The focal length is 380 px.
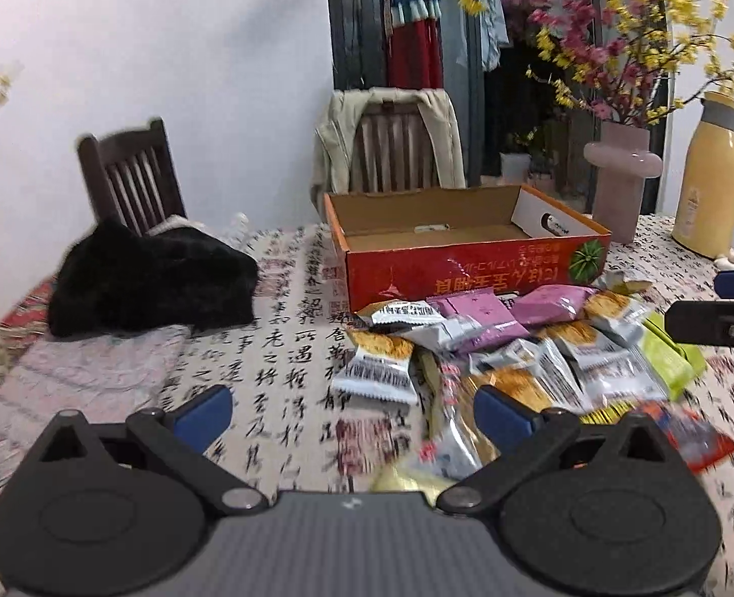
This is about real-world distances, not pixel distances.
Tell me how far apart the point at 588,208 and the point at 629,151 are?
79.66 inches

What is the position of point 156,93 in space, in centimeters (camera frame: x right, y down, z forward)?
(-65.1, -64.0, 92.0)

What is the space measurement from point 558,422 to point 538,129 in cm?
414.9

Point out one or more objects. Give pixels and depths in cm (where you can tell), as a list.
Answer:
- yellow thermos [712,182]
- black fuzzy garment [153,283]: 35.7 cm
- open red cardboard box [461,258]: 35.2 cm

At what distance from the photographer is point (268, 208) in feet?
5.872

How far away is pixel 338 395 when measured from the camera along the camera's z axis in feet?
0.917

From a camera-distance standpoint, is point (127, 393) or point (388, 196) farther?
point (388, 196)

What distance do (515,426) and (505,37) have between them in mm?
2801

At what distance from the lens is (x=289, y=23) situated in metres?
1.404

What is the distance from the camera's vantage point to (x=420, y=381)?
11.40 inches

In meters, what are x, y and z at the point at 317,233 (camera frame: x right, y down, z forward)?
(-0.077, -0.100, 0.574)

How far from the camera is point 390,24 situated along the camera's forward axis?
1132 millimetres

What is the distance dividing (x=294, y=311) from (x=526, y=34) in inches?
128.92

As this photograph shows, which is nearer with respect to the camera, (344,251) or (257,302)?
(344,251)

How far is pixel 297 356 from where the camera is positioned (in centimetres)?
32.3

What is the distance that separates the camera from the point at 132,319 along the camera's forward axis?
1.109 ft

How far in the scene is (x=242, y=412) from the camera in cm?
26.5

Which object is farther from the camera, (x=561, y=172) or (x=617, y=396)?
(x=561, y=172)
